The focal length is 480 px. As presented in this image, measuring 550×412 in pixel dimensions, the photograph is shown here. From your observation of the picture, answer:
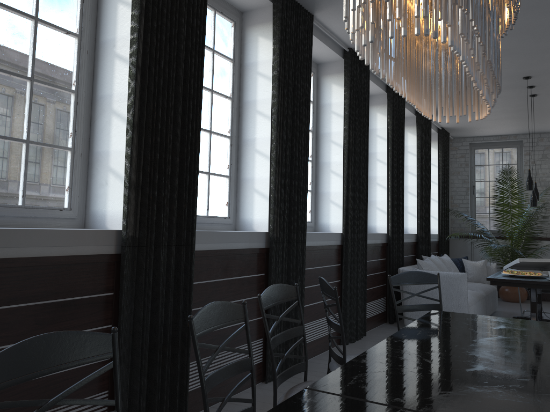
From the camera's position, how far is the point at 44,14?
2697 millimetres

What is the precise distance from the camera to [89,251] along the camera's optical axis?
98.2 inches

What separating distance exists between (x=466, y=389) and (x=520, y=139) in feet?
30.8

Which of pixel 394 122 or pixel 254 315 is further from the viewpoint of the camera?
pixel 394 122

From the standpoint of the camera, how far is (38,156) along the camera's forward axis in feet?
8.67

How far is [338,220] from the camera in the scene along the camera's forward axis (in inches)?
210

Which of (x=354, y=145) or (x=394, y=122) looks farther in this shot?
(x=394, y=122)

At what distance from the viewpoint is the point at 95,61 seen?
2948 millimetres

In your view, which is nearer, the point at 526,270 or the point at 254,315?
the point at 254,315

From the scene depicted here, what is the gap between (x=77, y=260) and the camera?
95.2 inches

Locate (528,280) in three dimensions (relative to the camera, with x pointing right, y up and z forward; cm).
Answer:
(301, -111, 564)

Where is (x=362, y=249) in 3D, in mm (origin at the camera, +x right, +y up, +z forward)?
(1029, -741, 5612)

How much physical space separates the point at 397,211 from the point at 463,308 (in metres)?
1.63

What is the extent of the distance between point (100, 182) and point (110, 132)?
303 millimetres

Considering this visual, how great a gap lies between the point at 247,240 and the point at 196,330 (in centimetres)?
207

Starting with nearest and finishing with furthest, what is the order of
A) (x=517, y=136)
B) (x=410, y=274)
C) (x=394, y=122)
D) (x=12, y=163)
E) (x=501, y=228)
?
(x=12, y=163) < (x=410, y=274) < (x=394, y=122) < (x=501, y=228) < (x=517, y=136)

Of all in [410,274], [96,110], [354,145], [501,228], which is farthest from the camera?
[501,228]

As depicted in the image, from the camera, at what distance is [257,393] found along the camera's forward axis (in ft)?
11.8

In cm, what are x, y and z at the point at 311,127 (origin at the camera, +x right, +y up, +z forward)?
(42, 69, 548)

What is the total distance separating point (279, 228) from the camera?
4.02 meters

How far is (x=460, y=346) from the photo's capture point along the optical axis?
229cm

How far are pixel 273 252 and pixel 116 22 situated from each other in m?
2.07

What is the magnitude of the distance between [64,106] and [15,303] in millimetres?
1189
